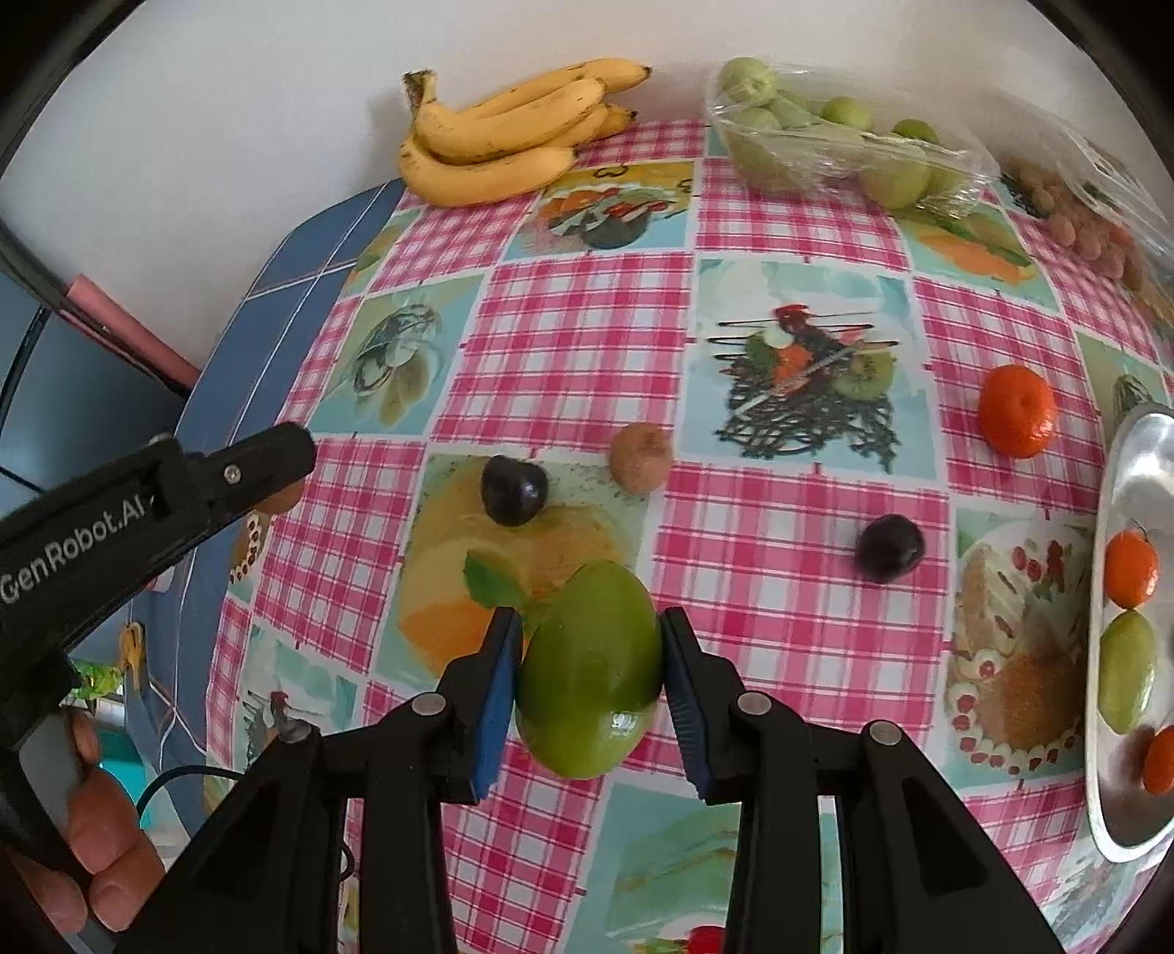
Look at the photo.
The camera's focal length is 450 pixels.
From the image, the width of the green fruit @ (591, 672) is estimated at 3.2 cm.
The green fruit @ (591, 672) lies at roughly 9.1 cm from the camera.
